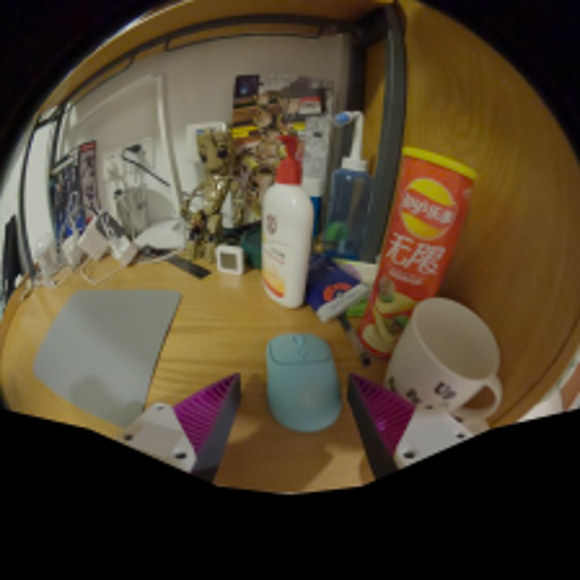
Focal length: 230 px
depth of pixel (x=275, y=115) 0.328 metres
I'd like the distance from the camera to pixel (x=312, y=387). 0.169 metres
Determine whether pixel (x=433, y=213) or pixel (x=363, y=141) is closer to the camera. pixel (x=433, y=213)
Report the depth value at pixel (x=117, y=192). 0.367 metres
